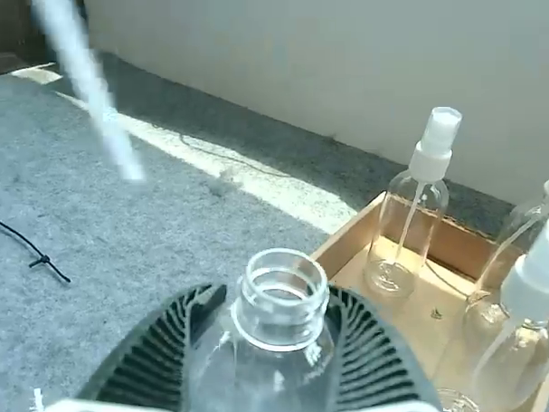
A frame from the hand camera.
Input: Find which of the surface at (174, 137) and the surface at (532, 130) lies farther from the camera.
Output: the surface at (174, 137)
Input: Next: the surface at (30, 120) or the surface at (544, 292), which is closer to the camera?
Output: the surface at (544, 292)
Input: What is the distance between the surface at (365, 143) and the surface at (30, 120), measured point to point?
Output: 0.402 m
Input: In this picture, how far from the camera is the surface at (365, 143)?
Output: 0.484 m
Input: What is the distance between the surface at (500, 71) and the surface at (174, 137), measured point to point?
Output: 0.349 m
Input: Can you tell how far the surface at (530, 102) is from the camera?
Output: 0.368 m
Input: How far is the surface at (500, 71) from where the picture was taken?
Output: 0.370 m
